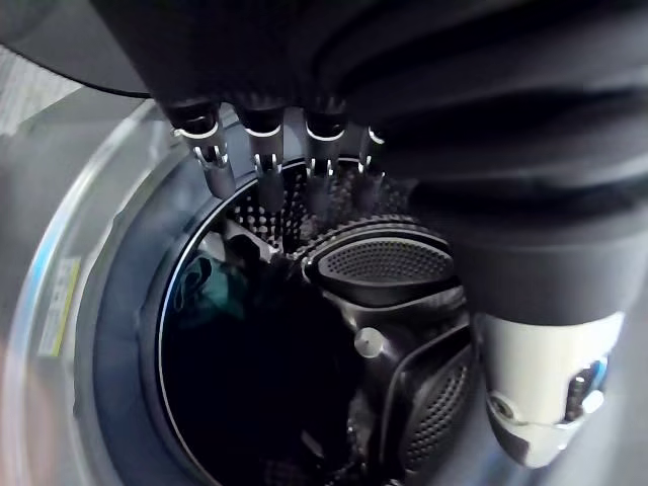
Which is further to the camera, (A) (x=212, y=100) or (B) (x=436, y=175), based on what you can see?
(A) (x=212, y=100)

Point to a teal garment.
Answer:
(204, 290)

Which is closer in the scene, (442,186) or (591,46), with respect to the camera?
(591,46)

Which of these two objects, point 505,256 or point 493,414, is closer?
point 505,256

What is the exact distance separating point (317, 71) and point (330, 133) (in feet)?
0.16

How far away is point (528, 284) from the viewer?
62 millimetres

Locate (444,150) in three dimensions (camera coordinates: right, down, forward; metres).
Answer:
(0.022, -0.020, 0.060)

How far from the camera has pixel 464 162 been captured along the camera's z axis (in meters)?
0.06

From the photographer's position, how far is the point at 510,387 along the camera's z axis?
79 millimetres

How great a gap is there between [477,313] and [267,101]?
0.251ft

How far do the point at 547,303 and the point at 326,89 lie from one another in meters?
0.07

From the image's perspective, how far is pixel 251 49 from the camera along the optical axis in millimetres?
63

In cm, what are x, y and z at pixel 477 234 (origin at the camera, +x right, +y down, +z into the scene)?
(3.0, -0.4, 6.3)

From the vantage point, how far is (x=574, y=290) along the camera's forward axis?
0.193 feet

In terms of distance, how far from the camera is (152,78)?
7.9cm

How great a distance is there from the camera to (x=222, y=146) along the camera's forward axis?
0.13m

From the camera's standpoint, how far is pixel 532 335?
0.07 meters
